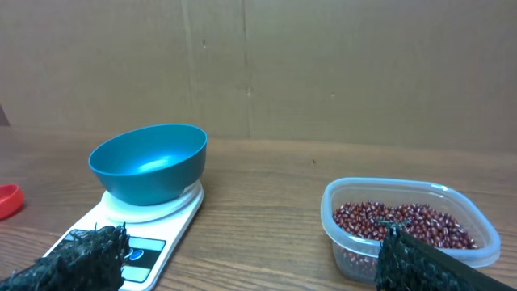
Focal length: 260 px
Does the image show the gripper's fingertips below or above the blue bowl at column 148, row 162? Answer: below
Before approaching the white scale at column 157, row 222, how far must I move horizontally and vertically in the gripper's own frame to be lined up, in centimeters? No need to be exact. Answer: 13cm to the left, 17cm down
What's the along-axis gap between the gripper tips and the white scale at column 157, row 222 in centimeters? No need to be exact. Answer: 20cm
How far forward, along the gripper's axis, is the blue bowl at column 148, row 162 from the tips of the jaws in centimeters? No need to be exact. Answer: 32cm
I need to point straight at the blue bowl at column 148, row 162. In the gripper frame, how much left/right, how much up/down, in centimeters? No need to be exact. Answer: 19cm to the left, 15cm down
